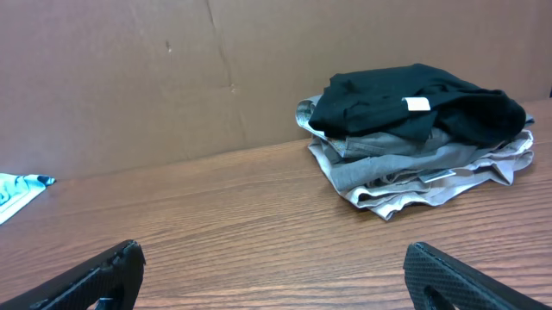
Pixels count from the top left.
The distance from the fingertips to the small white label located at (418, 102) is 13.3 in.
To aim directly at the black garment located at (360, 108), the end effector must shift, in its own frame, down.
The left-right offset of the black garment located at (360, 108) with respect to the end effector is 4.4 in to the right.
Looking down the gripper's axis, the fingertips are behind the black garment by 11.3 in.
